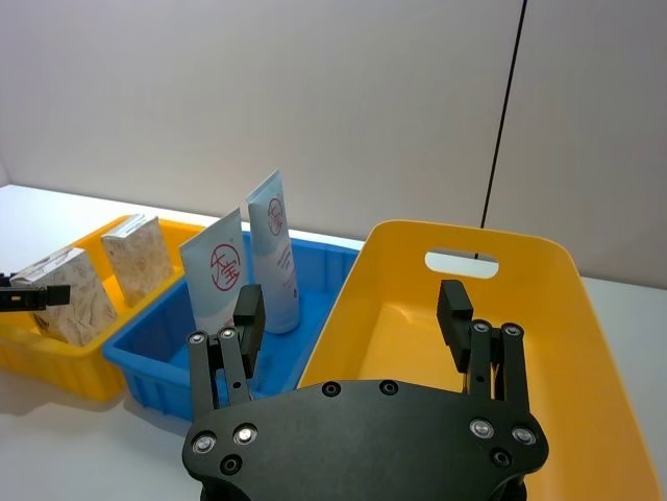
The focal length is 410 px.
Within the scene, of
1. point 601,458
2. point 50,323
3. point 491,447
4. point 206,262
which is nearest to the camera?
point 491,447

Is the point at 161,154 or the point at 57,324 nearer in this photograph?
the point at 57,324

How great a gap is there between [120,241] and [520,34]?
1.687 ft

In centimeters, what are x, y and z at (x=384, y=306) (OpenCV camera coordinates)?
(5.8, 6.8, 48.5)

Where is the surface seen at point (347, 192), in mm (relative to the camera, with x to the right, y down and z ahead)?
(19, -88, 639)

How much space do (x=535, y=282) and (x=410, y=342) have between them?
14.4cm

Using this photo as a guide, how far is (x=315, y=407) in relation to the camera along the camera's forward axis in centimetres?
11.8

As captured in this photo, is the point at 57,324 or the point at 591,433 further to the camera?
the point at 57,324

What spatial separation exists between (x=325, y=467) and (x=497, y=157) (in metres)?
0.53

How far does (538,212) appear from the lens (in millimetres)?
566

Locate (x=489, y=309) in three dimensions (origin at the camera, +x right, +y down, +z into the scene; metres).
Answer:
(0.169, 0.066, 0.448)

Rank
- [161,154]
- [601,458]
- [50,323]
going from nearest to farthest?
[601,458] < [50,323] < [161,154]

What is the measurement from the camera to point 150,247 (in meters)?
0.49

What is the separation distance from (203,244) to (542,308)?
32.7 centimetres

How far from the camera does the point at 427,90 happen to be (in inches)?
20.83

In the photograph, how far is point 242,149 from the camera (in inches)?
25.89

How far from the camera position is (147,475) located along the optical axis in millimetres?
327

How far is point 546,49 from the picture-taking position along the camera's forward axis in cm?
46.8

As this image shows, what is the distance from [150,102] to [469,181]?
520mm

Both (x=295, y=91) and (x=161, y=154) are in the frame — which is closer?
(x=295, y=91)

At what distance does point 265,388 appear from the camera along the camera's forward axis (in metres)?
0.41

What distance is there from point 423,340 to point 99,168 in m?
0.68

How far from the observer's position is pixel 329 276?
0.52m
